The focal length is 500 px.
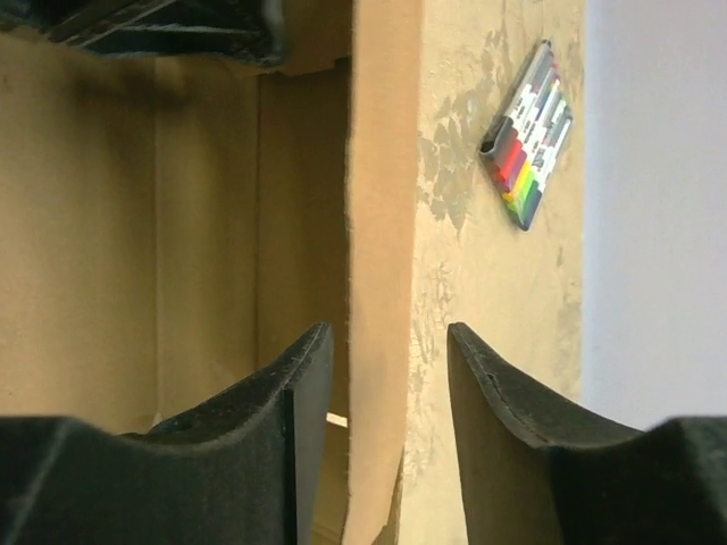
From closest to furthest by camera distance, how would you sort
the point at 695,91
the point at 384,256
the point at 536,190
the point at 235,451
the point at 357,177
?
the point at 235,451 → the point at 357,177 → the point at 384,256 → the point at 536,190 → the point at 695,91

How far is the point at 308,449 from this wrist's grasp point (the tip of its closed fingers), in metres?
0.055

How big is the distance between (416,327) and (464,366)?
0.819 ft

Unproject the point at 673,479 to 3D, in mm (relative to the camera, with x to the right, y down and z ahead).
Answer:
(21, 14, 32)

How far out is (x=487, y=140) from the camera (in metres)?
0.384

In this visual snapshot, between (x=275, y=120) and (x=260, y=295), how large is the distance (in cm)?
8.5

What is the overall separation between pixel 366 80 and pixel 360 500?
0.140 metres

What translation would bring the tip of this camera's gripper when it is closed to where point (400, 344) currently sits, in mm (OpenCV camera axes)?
(7, 11, 44)

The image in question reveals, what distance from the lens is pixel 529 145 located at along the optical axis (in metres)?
0.419

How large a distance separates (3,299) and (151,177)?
68mm

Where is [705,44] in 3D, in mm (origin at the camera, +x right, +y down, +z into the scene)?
(339, -226, 467)

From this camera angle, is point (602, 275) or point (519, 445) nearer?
point (519, 445)

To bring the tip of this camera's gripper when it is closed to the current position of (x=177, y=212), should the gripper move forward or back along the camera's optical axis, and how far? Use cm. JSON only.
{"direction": "forward", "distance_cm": 6.8}

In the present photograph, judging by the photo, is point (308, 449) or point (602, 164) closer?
point (308, 449)

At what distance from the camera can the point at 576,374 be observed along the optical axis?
24.44 inches

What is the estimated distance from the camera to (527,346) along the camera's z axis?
0.501m

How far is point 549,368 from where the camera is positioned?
551mm

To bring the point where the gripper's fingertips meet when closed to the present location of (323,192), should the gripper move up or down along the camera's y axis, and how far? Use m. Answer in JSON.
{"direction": "up", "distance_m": 0.054}

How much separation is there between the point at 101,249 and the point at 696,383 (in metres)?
0.639

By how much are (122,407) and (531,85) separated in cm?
37.9

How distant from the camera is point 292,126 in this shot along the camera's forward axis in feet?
0.759

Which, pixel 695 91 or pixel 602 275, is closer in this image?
pixel 695 91

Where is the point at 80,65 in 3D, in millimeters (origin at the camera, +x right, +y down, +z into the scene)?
(-102, -75, 184)

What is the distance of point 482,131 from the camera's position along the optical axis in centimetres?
38.6

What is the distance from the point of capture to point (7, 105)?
171 millimetres

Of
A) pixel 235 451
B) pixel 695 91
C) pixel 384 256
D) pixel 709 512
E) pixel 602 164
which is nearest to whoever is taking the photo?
pixel 709 512

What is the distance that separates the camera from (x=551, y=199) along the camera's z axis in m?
0.498
